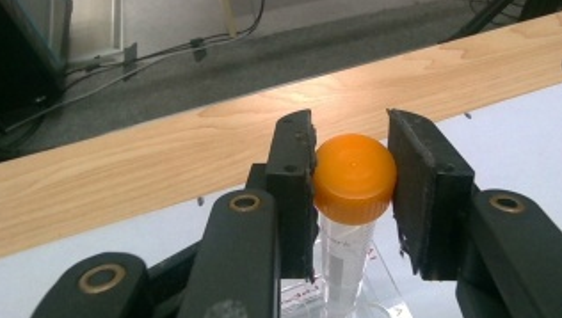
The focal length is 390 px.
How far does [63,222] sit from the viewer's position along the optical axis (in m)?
0.280

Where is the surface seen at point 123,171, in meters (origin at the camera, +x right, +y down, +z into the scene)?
(-0.119, 0.009, 0.302)

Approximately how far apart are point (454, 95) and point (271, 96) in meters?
0.158

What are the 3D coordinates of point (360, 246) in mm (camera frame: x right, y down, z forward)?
(20, 22, 98)

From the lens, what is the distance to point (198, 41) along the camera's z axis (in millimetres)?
1516

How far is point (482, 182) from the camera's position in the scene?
23.9 centimetres

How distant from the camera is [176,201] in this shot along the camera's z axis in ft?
0.920

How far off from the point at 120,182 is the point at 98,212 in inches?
1.03

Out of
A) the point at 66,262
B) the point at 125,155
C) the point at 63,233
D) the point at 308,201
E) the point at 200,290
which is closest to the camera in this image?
the point at 200,290

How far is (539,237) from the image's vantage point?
0.060 meters

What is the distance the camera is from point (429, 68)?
33.9 cm

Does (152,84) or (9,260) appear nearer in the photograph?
(9,260)

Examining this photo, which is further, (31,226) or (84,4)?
(84,4)

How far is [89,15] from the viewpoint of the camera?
5.634 feet

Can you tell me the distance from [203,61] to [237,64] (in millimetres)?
134

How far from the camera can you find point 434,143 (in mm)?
82

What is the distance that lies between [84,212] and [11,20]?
1066 millimetres

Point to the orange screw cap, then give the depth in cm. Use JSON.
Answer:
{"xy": [353, 183], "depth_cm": 8.5}
